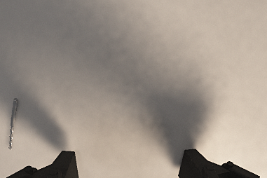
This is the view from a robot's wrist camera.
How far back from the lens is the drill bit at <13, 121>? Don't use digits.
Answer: ten centimetres
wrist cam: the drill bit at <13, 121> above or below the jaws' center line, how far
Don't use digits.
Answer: up: three centimetres
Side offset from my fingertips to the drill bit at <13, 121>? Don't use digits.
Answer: left: nine centimetres
